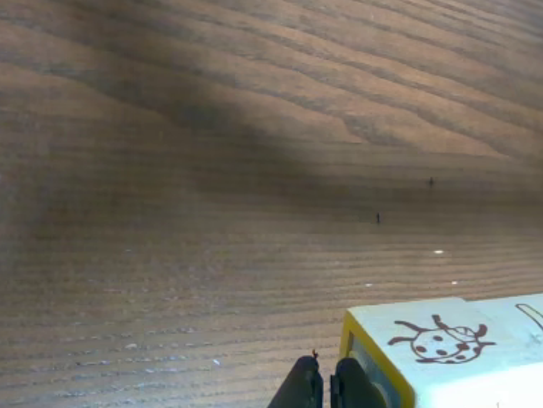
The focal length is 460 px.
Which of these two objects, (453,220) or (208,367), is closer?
(208,367)

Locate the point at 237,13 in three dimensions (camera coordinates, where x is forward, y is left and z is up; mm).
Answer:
(208, 14, 83)

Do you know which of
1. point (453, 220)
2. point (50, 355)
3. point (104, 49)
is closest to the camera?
point (50, 355)

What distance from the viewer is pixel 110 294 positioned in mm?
172

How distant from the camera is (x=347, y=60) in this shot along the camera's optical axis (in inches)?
8.82

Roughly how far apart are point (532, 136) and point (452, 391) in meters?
0.231

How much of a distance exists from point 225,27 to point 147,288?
114mm

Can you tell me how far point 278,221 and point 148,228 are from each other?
0.052 metres

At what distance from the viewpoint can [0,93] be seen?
6.77 inches

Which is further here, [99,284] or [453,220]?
[453,220]

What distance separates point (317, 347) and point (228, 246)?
0.057 metres

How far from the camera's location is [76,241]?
0.562 ft

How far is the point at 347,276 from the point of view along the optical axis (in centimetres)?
20.4

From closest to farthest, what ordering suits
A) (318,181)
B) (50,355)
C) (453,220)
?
(50,355) < (318,181) < (453,220)

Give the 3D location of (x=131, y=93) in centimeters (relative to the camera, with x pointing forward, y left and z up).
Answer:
(18.7, 5.3, 4.2)

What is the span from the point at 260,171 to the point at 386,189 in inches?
2.52

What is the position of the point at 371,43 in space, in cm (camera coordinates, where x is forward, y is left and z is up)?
(23.1, -5.1, 8.1)

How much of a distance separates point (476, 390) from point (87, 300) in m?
0.134

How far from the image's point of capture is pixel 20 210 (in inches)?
6.60

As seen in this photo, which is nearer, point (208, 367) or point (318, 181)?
point (208, 367)

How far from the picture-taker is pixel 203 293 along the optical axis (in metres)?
0.183

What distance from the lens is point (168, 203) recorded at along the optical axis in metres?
0.184

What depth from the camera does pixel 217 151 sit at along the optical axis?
0.638 feet
